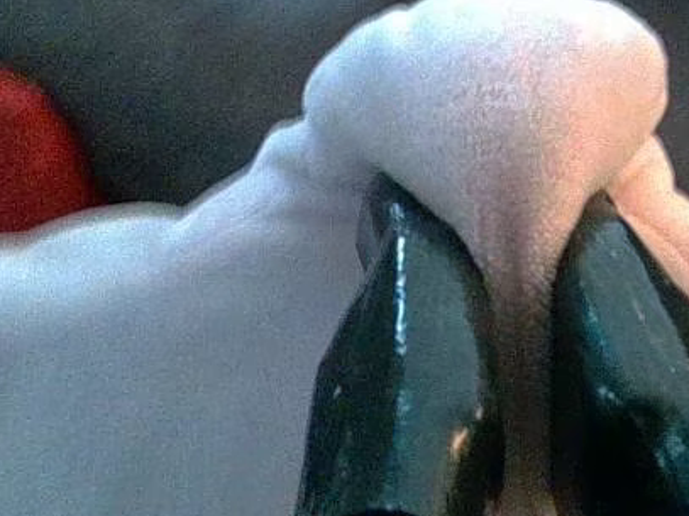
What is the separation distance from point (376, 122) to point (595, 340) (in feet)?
0.13

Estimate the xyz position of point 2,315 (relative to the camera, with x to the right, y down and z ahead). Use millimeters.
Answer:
(-72, 12, 154)

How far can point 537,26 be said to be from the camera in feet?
0.25

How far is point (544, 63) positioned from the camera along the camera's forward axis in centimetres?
7.4

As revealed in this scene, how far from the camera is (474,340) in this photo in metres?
0.06

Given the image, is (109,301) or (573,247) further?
(109,301)

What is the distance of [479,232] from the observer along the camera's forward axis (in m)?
0.07

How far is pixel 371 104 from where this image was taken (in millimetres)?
86

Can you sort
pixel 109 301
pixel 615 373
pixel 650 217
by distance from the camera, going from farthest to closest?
pixel 109 301 → pixel 650 217 → pixel 615 373

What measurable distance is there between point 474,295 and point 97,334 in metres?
0.10

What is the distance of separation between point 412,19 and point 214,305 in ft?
0.22

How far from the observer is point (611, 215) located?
0.07 meters

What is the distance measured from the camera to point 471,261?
70 mm

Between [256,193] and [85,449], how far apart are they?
0.202 feet

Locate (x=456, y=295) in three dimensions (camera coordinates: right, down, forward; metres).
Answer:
(0.011, 0.004, 0.064)

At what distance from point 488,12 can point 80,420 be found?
0.11 m

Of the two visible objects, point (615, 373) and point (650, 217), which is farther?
point (650, 217)

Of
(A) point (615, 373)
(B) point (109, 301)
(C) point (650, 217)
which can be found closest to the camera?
(A) point (615, 373)

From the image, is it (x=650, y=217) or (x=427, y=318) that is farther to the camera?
(x=650, y=217)

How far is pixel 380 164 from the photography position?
0.09 m

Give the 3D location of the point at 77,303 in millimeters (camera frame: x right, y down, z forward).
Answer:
(-54, 9, 146)

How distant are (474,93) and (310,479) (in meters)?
0.04

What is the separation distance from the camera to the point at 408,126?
80 millimetres
